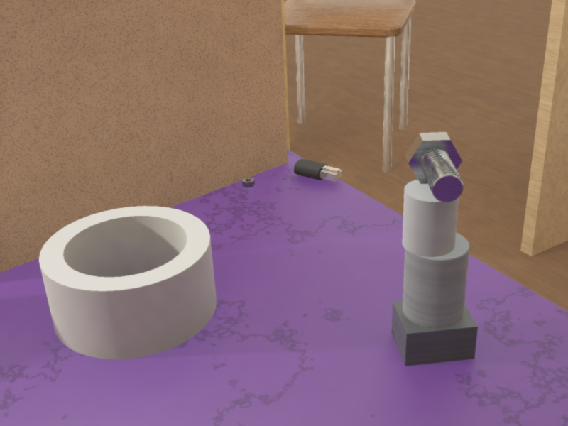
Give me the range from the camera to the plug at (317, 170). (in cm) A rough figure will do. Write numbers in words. sixty-three centimetres
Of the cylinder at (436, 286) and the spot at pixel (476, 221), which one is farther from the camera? the spot at pixel (476, 221)
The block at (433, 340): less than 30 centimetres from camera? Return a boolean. false
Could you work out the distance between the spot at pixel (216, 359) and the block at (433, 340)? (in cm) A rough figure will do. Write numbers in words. twelve centimetres
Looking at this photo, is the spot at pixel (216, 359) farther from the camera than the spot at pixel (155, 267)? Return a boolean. false
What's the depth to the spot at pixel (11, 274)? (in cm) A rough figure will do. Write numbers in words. fifty-two centimetres
